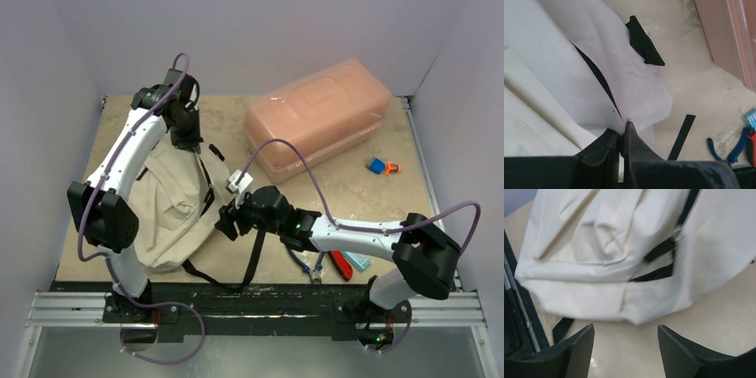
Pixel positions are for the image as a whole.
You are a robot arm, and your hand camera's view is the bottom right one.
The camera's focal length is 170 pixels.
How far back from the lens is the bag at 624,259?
around 21.3 cm
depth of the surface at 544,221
around 28.6 cm
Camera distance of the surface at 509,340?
around 29.6 cm
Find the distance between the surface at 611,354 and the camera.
around 26.5 cm
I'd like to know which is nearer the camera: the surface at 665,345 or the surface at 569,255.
the surface at 665,345
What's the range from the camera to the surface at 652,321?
around 27.3 cm
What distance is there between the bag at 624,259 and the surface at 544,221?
around 17.3 cm
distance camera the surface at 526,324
around 31.6 cm
